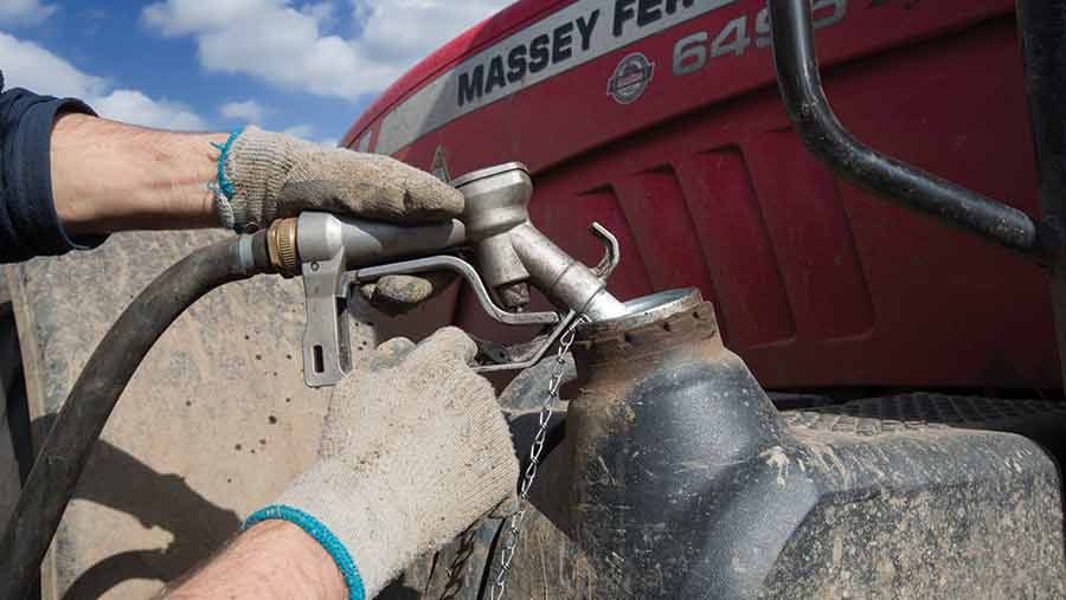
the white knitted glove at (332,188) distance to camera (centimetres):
98.4
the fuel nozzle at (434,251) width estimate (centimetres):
13.3
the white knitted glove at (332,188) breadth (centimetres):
10.1
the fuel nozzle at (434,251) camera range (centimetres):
99.0
